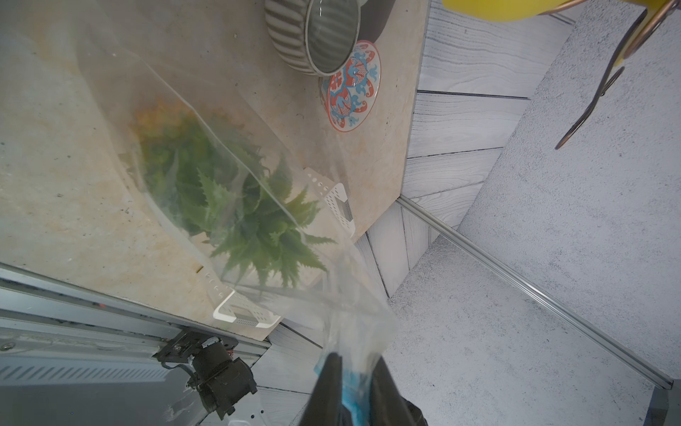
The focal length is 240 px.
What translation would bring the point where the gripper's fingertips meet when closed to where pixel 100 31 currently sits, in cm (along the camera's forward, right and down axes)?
(9.7, -20.0, -19.7)

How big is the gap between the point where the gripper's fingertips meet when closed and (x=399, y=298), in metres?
0.797

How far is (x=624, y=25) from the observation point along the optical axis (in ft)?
1.151

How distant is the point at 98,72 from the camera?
0.204 metres

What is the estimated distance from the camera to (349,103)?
0.389 m

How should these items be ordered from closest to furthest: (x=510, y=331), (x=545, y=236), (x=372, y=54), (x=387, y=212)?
(x=372, y=54)
(x=545, y=236)
(x=510, y=331)
(x=387, y=212)

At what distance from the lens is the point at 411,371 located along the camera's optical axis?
74.4cm

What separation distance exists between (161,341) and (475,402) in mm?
805

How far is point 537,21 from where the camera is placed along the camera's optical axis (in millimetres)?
403

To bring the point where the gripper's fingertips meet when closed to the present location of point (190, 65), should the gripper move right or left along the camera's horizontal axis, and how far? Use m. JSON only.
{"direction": "left", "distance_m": 0.164}

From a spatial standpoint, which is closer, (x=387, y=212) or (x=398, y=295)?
(x=398, y=295)

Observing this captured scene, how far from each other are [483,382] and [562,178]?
571mm

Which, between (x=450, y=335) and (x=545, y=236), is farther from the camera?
(x=450, y=335)

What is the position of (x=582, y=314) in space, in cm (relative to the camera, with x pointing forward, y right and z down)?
(73.0, 71.9, 25.1)

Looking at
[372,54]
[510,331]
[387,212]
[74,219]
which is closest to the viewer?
[74,219]

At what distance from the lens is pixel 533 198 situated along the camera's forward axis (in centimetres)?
62.1

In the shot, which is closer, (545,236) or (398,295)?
(545,236)

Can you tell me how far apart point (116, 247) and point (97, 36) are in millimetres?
210

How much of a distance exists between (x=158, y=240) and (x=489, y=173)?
751mm

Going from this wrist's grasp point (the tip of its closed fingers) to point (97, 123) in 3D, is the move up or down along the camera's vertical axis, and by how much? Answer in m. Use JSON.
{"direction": "up", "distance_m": 0.139}

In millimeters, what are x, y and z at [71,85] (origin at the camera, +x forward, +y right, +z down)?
(197, -229, -109)

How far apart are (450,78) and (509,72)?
0.120 m

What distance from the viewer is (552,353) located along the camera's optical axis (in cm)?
73.0

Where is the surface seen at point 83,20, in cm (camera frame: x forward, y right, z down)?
(18.5, -20.4, -14.9)

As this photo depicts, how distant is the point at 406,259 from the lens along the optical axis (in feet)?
2.973

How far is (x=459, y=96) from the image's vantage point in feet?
1.888

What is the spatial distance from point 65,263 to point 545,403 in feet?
3.482
